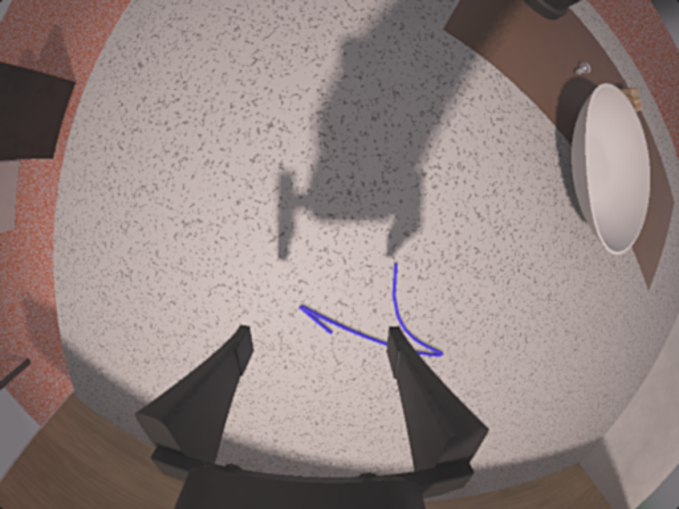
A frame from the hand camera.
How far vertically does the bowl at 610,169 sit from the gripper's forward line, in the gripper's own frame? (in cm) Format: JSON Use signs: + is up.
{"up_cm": 13.5}
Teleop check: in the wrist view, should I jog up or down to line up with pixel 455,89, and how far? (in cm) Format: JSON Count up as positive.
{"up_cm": 16.9}
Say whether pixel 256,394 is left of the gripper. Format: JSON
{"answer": true}
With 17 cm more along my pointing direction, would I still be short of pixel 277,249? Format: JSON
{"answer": false}
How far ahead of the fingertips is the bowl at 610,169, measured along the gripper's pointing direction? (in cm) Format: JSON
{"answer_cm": 9.0}
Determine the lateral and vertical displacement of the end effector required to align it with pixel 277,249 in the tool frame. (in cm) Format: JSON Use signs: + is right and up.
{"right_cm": -3.6, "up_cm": 3.1}
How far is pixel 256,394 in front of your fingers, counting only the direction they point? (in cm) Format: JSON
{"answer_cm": 7.5}
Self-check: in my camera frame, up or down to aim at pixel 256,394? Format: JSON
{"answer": "down"}
